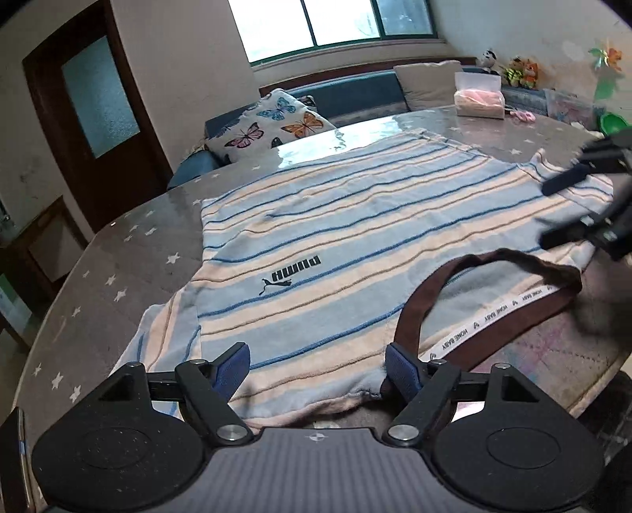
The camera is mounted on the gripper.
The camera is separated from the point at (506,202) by 259 millimetres.
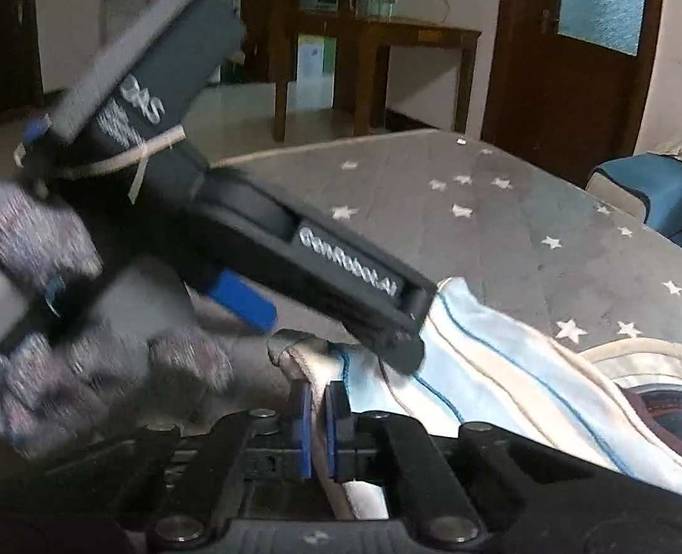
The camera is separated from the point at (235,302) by 261 millimetres.
